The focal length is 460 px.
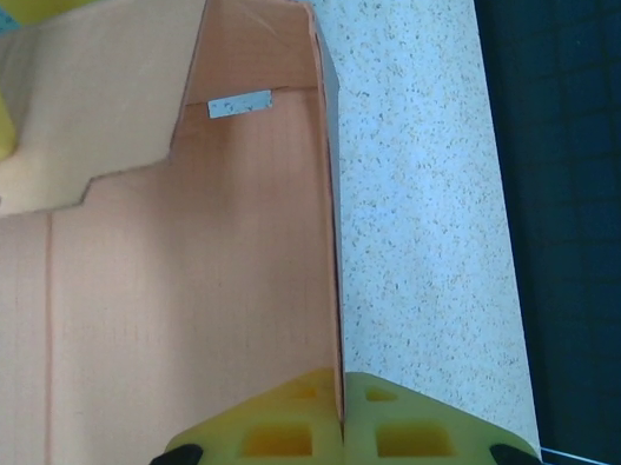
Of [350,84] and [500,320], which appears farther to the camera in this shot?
[500,320]

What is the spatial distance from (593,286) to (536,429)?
0.16 metres

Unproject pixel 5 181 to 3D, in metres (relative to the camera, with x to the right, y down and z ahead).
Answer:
(-0.050, -0.008, 0.078)

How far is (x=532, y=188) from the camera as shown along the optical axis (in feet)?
1.39

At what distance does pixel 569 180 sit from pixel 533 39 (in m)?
0.13

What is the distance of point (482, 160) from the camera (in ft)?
1.29

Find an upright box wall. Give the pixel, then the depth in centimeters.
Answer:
[195,289], 13.9 centimeters

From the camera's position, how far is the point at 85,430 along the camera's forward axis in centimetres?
15.2

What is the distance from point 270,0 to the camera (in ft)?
0.28

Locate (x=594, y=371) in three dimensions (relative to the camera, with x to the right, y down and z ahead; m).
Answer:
(0.273, 0.134, 0.428)

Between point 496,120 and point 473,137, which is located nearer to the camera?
point 473,137

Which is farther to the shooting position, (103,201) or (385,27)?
(385,27)

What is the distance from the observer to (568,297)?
1.397 feet

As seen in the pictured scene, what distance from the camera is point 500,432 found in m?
0.07

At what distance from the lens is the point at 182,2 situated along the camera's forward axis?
8.0 centimetres

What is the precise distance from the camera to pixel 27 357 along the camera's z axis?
151 millimetres

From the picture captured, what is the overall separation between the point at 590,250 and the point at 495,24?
8.82 inches

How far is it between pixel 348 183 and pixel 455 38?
0.616 ft
